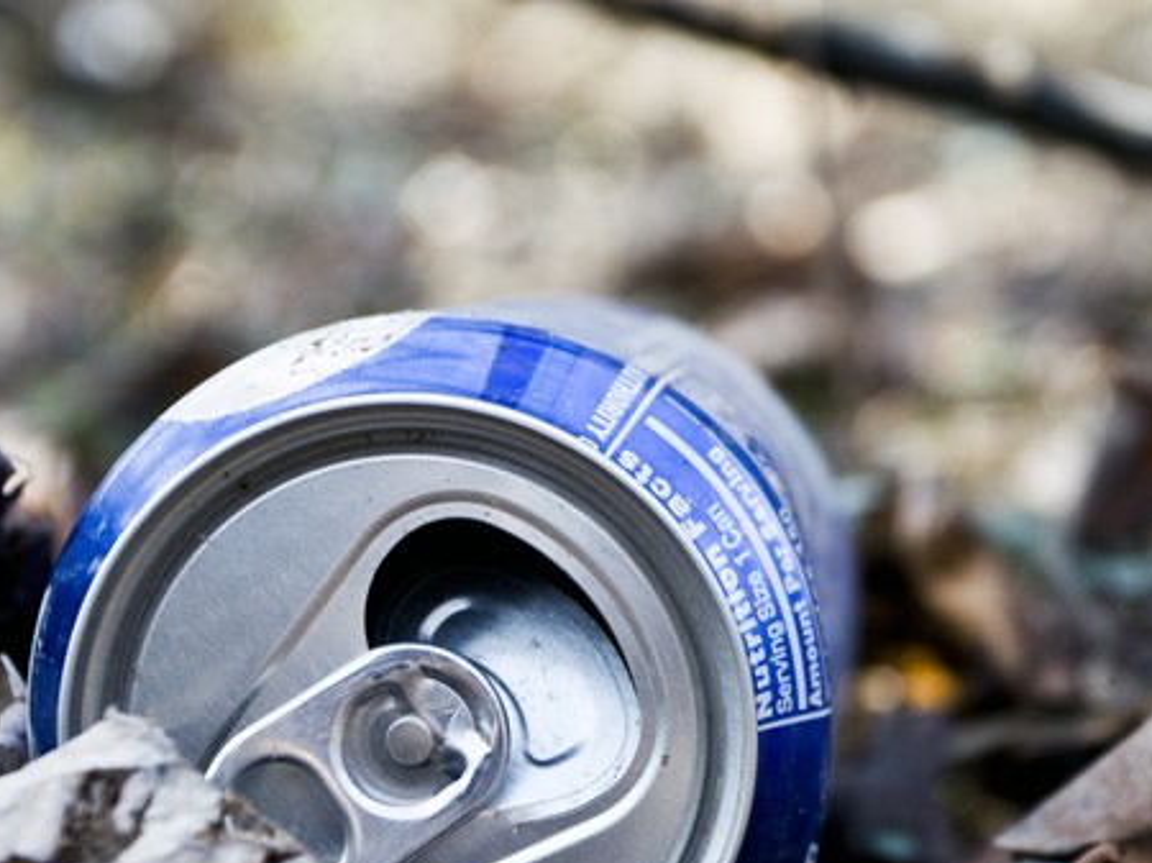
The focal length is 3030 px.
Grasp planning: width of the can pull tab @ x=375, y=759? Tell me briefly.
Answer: Around 1.6 cm, I'd say.
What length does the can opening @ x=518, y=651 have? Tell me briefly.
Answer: It comes to about 2.6 cm.
